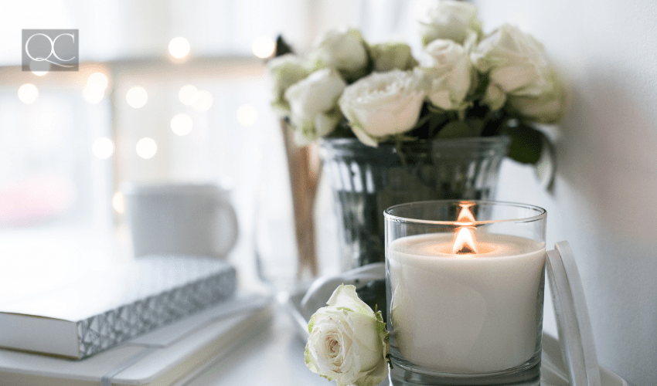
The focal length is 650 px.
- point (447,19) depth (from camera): 47.3 centimeters
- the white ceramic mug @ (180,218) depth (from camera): 66.6 centimeters
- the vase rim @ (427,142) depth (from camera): 44.9 centimeters
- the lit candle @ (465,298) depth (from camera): 34.6 centimeters
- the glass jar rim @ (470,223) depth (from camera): 34.4 centimeters
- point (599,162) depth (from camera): 42.3 centimeters
